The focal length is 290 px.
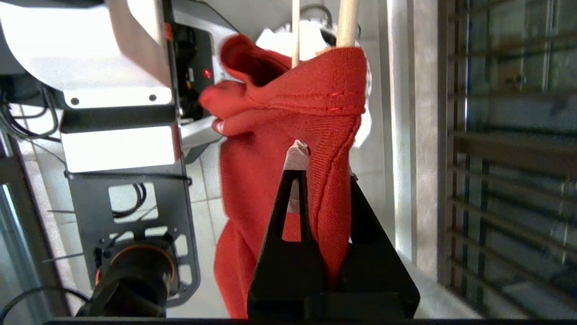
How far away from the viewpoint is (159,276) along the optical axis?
14.95 inches

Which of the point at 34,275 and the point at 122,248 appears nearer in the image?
the point at 122,248

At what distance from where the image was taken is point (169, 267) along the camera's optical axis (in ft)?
1.38

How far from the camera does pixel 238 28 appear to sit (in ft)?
3.79

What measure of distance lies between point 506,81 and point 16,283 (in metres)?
1.78

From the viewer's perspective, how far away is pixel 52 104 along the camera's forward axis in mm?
378

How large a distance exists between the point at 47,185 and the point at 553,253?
167.4 cm

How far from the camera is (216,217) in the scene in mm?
1277

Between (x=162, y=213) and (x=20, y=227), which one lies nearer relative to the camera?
(x=162, y=213)

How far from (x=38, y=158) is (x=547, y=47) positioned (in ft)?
5.43

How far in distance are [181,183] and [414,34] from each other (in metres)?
0.98

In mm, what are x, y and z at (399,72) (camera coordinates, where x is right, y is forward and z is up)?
(444, 1183, 370)

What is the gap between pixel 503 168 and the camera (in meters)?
0.90

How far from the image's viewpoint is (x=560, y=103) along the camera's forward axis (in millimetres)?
717

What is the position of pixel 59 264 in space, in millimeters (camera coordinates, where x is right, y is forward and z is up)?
(-926, 1173, -401)

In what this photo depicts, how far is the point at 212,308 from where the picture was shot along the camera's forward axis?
1352mm

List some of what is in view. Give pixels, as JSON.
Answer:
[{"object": "red garment", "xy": [275, 179]}, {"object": "small white neck label", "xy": [297, 151]}]

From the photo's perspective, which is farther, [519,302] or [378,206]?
[378,206]
